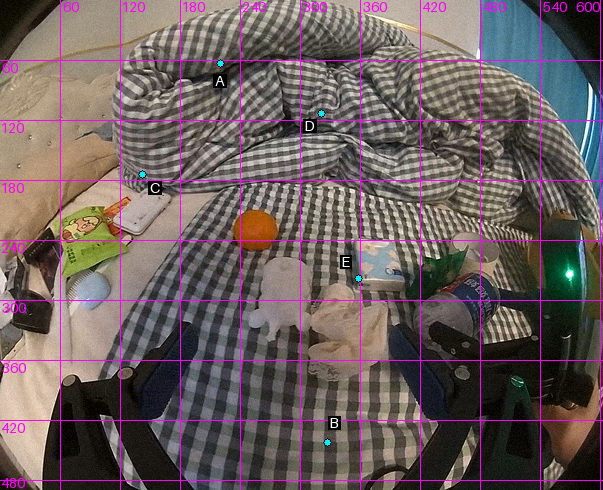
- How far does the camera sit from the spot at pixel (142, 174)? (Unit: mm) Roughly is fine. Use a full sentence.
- The estimated depth of the spot at pixel (142, 174) from the camera is 312mm.
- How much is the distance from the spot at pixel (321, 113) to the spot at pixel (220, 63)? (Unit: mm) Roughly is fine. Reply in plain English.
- Straight-line distance, the spot at pixel (321, 113) to the spot at pixel (220, 63): 193mm.
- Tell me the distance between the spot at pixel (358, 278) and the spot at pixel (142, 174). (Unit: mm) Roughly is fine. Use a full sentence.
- In the real scene, the spot at pixel (358, 278) and the spot at pixel (142, 174) are separated by 368mm, point to point.
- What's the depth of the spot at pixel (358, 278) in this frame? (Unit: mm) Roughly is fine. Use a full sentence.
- Along the camera's viewing axis, the spot at pixel (358, 278) is 241mm out.
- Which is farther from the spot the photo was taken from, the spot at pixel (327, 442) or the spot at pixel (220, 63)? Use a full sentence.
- For the spot at pixel (327, 442) versus the spot at pixel (220, 63), the deeper object is the spot at pixel (220, 63).
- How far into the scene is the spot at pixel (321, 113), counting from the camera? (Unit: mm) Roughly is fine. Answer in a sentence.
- The distance between the camera and the spot at pixel (321, 113) comes out to 349mm.
